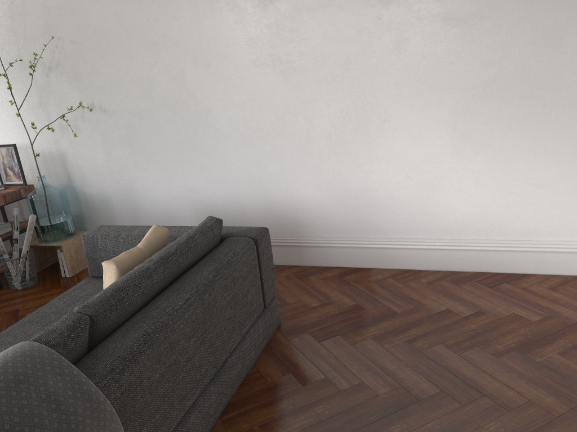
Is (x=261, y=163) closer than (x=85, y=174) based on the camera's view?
Yes

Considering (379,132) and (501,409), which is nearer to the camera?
(501,409)

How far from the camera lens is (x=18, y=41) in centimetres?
416

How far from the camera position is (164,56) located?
3790 millimetres

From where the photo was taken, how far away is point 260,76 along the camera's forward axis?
3.61 m

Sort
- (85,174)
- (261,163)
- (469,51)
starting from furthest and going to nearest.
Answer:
(85,174) → (261,163) → (469,51)

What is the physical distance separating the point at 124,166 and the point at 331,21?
2.10 m

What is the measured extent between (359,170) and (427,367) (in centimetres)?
155

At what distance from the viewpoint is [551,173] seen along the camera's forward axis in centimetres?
321

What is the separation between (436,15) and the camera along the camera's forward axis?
10.2ft

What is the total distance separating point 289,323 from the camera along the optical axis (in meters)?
3.13

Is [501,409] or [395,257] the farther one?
[395,257]

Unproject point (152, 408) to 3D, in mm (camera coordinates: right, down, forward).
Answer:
(-509, 679, 1867)

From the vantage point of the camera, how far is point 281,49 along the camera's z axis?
3.49m

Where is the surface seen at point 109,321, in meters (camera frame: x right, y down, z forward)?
(-0.68, 0.36, 1.90)

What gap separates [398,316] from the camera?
3.08 metres

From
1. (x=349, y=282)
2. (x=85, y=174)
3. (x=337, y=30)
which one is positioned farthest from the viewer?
(x=85, y=174)

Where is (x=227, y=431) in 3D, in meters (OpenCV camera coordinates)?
(-0.27, 0.93, 2.27)

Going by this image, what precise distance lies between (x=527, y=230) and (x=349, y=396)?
5.98ft

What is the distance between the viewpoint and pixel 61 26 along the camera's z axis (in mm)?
3986

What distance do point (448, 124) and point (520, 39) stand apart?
64cm

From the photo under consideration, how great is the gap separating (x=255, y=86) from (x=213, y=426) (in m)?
2.37

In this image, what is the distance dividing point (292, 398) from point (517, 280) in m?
1.84
